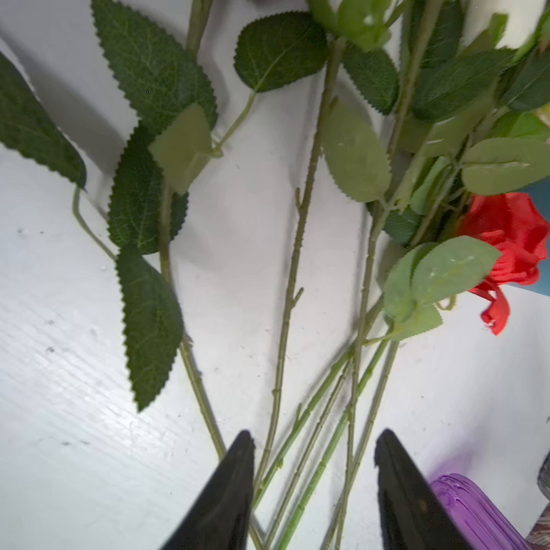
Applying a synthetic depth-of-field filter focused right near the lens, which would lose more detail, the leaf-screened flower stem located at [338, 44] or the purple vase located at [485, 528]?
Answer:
The purple vase
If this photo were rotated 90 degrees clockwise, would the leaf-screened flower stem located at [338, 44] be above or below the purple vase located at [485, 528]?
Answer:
Above
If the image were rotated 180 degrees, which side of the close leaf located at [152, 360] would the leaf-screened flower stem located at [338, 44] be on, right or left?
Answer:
Left
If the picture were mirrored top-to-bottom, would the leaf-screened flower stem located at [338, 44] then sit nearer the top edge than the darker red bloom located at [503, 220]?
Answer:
No
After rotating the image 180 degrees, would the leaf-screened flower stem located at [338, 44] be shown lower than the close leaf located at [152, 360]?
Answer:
Yes
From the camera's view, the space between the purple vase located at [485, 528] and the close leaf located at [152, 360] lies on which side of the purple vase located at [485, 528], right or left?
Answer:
Left
